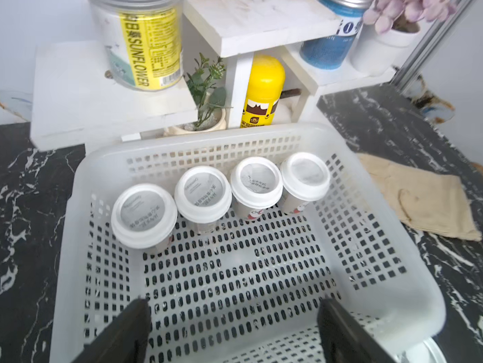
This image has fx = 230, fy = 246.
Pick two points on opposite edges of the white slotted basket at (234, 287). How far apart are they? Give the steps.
Physical size ≈ 35.6 cm
Edges: (60, 257), (419, 257)
Size in pixels = 419 − 60 = 359 px
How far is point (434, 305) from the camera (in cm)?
22.4
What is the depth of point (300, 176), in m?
0.31
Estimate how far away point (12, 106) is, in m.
0.40
